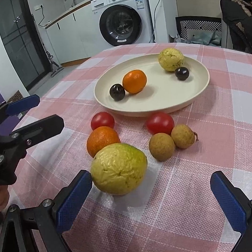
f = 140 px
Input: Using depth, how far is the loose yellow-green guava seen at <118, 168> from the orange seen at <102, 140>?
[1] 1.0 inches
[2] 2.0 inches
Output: 2
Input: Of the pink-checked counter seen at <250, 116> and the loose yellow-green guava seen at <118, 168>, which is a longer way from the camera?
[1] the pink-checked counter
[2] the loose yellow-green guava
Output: 1
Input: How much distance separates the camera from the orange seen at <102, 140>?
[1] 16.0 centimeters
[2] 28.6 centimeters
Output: 1
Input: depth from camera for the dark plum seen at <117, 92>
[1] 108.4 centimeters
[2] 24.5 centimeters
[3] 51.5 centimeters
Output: 2
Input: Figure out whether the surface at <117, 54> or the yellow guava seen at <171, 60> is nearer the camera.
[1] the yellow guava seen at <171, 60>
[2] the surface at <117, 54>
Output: 1
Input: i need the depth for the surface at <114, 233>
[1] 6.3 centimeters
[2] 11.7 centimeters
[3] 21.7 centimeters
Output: 2
